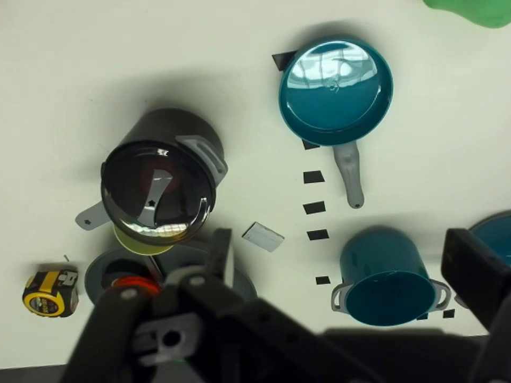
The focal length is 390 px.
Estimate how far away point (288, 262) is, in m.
0.594
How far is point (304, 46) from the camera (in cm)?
38.3
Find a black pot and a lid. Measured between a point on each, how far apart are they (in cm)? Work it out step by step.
Black pot: pixel (173, 125), depth ≈ 39.0 cm
Lid: pixel (173, 204), depth ≈ 40.8 cm
Gap in the image plane ≈ 8.0 cm
Depth gap = 40.8 - 39.0 = 1.8 cm
Distance = sqrt(gap in the image plane^2 + depth gap^2) = sqrt(8.0^2 + 1.8^2) = 8.2 cm
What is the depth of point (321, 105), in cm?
42.6
